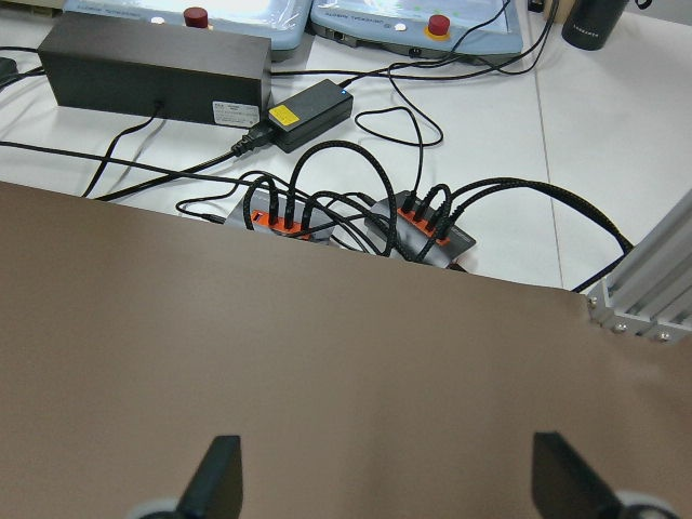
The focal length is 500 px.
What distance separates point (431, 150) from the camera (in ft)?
1.91

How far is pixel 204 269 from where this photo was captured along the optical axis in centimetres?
36.6

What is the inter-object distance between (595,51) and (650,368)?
1.905ft

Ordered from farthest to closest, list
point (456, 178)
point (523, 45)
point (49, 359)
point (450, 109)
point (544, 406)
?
point (523, 45) → point (450, 109) → point (456, 178) → point (544, 406) → point (49, 359)

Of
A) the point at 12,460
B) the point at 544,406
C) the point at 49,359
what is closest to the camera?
the point at 12,460

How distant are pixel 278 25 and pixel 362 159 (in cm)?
21.0

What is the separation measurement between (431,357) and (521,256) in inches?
8.09

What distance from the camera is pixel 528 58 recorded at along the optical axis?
2.384ft

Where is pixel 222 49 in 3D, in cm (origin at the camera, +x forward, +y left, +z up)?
(52.5, 13.0, 22.2)

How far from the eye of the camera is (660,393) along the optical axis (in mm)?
356

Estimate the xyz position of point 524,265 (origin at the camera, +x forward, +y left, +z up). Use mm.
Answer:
(497, -176, -3)

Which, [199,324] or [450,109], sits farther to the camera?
[450,109]

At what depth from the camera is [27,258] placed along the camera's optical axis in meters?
0.35

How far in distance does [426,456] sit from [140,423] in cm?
17.2

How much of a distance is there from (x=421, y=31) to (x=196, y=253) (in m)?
0.46

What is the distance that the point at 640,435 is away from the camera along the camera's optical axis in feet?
1.09

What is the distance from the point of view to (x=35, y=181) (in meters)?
0.47

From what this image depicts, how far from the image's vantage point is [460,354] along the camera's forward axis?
353mm

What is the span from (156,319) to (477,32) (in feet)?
1.85

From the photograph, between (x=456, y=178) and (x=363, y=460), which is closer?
(x=363, y=460)

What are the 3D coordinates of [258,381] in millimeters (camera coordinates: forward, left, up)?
(321, 56, -76)

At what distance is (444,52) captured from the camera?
663 millimetres

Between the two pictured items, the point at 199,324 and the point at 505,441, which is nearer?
the point at 505,441
